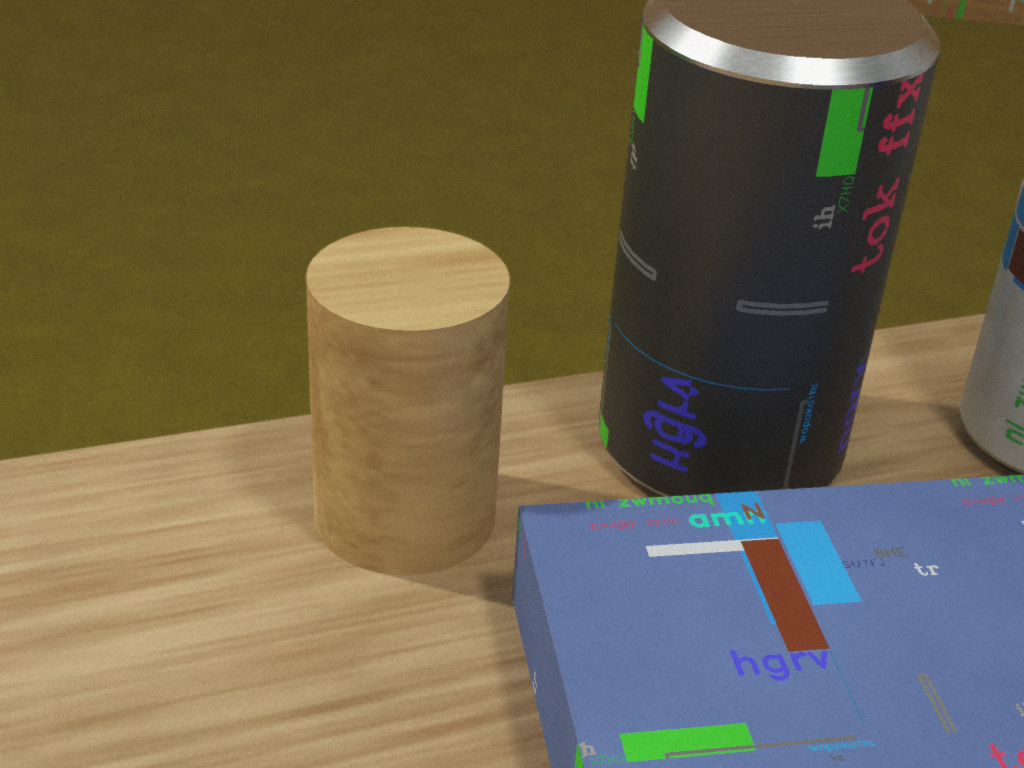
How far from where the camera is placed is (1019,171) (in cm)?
233.8

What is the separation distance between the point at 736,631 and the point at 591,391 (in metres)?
0.129

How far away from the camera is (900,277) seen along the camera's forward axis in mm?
2029

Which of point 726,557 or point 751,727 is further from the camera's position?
point 726,557

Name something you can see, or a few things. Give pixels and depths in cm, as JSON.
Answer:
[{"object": "can", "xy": [757, 235], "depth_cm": 31.4}]

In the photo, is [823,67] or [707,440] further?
[707,440]

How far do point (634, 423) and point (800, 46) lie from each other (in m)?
0.104

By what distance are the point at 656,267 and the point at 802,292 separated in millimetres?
34

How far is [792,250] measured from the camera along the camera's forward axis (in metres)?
0.315

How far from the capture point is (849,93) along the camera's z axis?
0.295 meters

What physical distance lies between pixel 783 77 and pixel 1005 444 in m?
0.137

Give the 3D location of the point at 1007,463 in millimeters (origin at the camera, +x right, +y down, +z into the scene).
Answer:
(131, 21, 380)

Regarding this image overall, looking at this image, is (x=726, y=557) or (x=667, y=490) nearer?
(x=726, y=557)

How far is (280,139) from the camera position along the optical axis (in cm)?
229.1

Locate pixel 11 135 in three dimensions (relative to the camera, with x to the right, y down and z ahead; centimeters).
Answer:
(-78.7, -39.1, 225.2)

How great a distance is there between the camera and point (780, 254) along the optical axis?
316mm

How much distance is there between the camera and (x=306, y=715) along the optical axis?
0.302 m

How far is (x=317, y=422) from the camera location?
0.328 m
